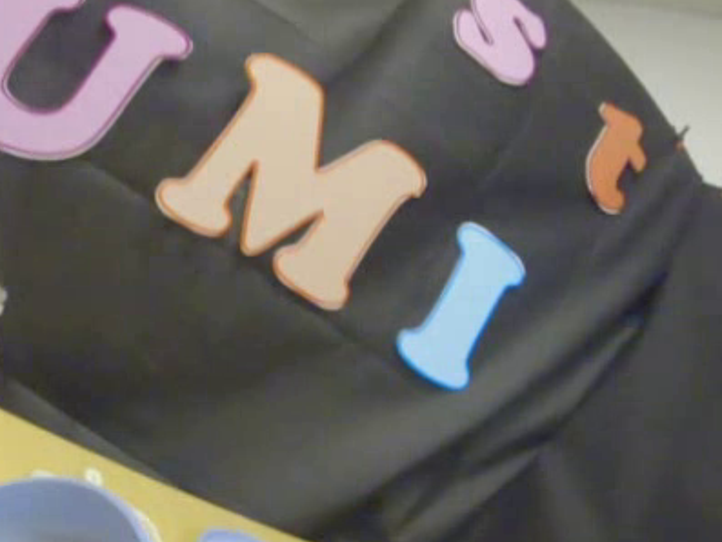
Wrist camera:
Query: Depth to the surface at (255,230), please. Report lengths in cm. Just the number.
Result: 83.6
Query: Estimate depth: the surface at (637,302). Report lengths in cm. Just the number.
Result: 123.7
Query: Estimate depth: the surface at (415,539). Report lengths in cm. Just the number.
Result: 95.8
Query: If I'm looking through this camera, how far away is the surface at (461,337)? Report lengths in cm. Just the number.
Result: 101.5
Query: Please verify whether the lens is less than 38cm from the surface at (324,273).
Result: No.
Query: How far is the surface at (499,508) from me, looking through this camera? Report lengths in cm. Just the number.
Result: 110.9
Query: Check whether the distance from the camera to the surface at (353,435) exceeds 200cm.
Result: No.
